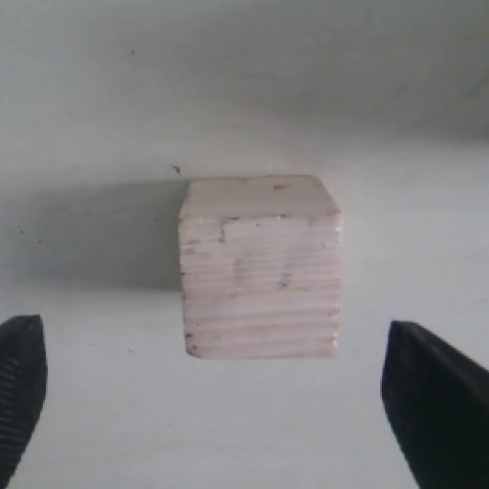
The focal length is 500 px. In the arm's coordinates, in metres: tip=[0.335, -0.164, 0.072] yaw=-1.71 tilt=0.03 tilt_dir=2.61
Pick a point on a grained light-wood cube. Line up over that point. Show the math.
Grained light-wood cube: pixel (261, 236)
Where the gripper would land: (222, 280)
Gap right in the image ≈ 0.011 m
Gap up in the image ≈ 0.014 m
Image right, in the arm's axes = (cos(yaw), sin(yaw)) = (cos(-1.71), sin(-1.71)) = (-0.139, -0.990)
Image up, in the arm's axes = (-sin(yaw), cos(yaw)) = (0.990, -0.139)
Move = gap right × image right + gap up × image up = 0.011 × (-0.139, -0.990) + 0.014 × (0.990, -0.139) = (0.012, -0.013) m
Target = tip + move = (0.335, -0.164) + (0.012, -0.013) = (0.347, -0.177) m
Distance to move = √(0.012² + (-0.013)²) = 0.018 m
Lined up before the move (within 0.02 m)? 0.018 < 0.02, so yes
